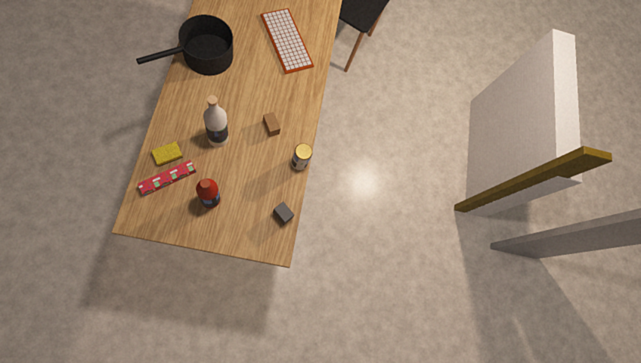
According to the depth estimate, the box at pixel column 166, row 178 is 4 feet from the camera.
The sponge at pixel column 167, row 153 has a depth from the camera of 5 feet.
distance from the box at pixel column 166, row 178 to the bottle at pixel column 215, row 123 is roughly 1 foot
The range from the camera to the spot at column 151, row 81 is 8 feet.
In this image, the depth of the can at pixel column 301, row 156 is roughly 5 feet.
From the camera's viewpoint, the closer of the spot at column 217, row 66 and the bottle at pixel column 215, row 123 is the bottle at pixel column 215, row 123.
